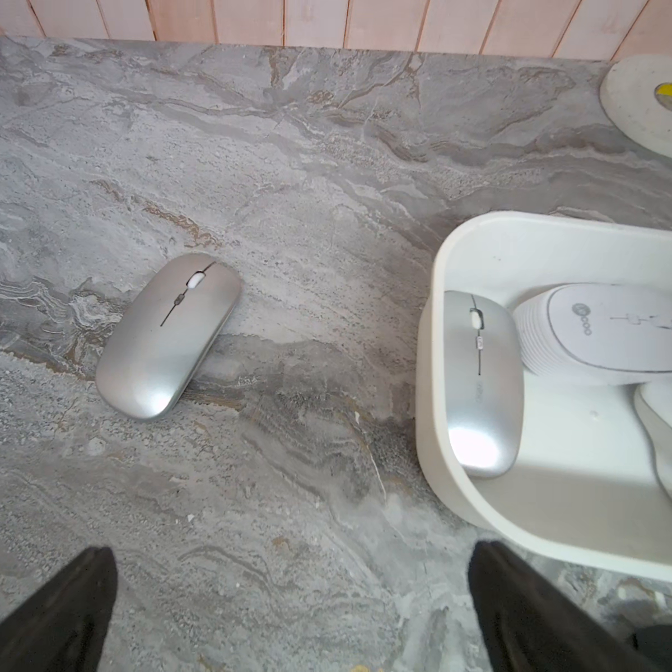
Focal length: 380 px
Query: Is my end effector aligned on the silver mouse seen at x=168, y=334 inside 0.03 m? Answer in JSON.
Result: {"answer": false}
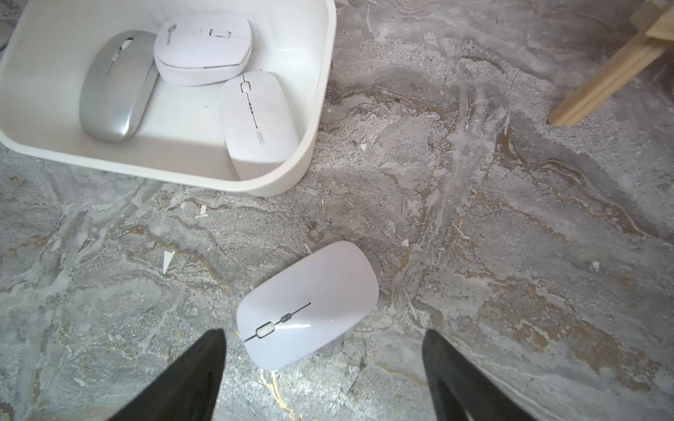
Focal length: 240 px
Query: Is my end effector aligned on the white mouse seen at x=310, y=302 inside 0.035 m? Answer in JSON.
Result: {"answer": false}
